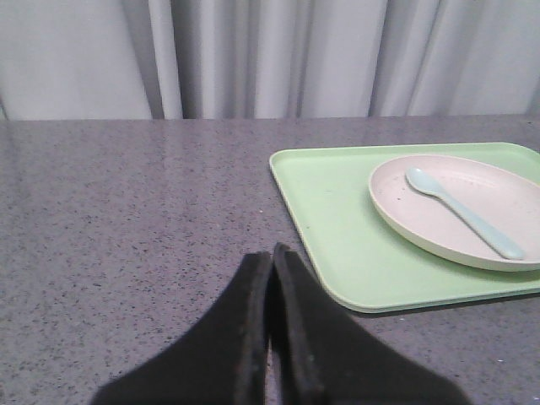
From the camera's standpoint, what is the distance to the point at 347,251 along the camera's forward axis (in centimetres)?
38.3

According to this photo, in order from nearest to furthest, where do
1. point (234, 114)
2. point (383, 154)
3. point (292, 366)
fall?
point (292, 366)
point (383, 154)
point (234, 114)

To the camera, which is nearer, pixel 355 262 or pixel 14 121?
pixel 355 262

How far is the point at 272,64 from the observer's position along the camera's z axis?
2.046 ft

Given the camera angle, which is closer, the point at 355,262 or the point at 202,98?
the point at 355,262

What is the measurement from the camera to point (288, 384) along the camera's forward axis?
2.93 inches

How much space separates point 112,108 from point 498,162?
1.798 ft

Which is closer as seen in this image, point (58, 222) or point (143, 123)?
point (58, 222)

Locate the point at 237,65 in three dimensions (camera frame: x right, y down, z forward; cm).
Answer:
(-5.1, -18.1, 63.5)

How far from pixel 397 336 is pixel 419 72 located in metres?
0.51

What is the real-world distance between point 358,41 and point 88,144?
0.41m

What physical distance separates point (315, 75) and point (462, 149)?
9.68 inches

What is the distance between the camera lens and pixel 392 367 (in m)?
0.06

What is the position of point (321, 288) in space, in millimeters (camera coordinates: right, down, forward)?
(12, 24, 96)

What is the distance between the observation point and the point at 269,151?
1.828 feet

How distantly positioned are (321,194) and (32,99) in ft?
1.39

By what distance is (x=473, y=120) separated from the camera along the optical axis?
0.71 metres

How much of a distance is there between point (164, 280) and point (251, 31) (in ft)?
1.35

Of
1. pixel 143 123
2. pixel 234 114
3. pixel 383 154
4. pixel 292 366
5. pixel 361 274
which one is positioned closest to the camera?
pixel 292 366

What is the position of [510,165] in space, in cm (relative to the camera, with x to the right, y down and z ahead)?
(32.2, -2.4, 56.1)

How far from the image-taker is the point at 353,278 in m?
0.35

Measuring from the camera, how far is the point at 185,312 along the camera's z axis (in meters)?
0.31

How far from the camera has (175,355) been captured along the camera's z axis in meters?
0.07
